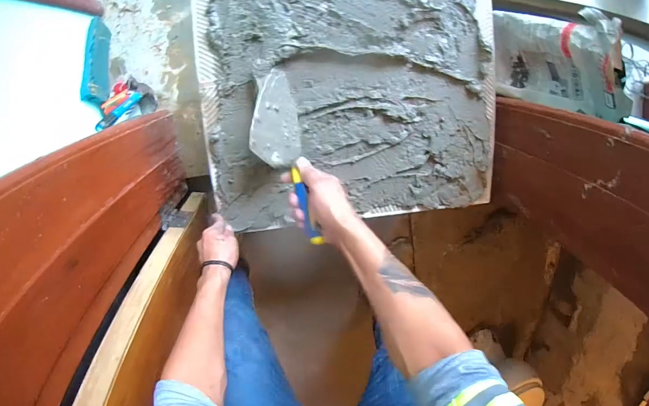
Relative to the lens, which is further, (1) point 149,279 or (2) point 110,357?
(1) point 149,279

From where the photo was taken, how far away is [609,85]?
405 mm

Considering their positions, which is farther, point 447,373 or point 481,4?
point 481,4

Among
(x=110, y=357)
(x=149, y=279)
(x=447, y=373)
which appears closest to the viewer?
(x=447, y=373)

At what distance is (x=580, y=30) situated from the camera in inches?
16.67

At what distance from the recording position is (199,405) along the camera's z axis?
309mm

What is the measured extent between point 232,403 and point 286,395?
110 mm

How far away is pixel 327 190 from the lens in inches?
18.27

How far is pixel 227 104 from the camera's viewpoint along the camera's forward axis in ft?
1.86

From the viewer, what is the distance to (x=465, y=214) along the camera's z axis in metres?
1.06

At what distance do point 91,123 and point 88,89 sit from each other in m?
0.09

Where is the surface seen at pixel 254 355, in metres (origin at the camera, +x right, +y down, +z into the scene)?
(-0.129, 0.277, 0.554)

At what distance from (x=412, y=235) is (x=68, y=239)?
101.8 centimetres

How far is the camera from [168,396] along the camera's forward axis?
1.015 ft

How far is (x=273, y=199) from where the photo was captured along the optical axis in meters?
0.65

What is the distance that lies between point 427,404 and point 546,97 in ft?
2.20

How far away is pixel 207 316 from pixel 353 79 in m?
0.47

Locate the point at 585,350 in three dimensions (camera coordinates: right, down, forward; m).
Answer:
(1.158, 0.638, 1.030)

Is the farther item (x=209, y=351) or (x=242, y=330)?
(x=242, y=330)

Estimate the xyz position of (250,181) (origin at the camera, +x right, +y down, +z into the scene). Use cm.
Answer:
(-13.9, -4.0, 62.0)

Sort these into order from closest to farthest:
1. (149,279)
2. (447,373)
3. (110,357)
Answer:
1. (447,373)
2. (110,357)
3. (149,279)

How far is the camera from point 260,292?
1.35 m

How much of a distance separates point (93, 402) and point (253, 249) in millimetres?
1089
